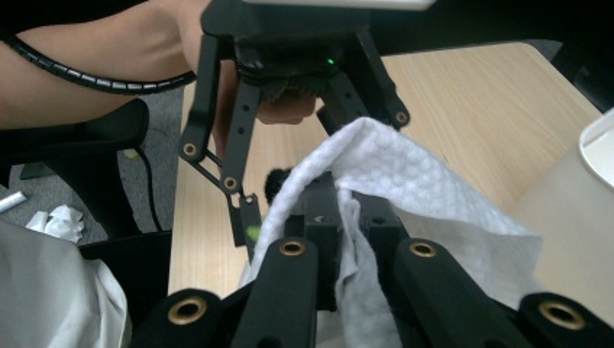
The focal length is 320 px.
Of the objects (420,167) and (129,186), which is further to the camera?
(129,186)

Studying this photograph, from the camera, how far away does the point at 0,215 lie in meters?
1.106

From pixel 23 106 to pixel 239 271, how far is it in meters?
0.243

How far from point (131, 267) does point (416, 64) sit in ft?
1.869

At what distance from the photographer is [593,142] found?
1.017 ft

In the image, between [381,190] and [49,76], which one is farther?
[49,76]

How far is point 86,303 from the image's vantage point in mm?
348

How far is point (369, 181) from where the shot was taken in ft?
0.339

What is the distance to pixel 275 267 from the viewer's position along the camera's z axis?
6.4cm

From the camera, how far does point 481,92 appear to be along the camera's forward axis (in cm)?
48.6

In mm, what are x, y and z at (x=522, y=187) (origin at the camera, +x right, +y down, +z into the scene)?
(263, 17, 383)

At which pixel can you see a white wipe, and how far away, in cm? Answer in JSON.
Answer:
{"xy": [404, 189], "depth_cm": 9.9}

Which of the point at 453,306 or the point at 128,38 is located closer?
the point at 453,306

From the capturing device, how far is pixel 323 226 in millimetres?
76

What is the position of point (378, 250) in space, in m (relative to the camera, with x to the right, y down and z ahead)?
(0.018, 0.019, 0.079)

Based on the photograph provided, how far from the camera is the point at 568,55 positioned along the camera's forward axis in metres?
1.351

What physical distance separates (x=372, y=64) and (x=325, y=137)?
0.281m

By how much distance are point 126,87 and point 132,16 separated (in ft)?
0.180
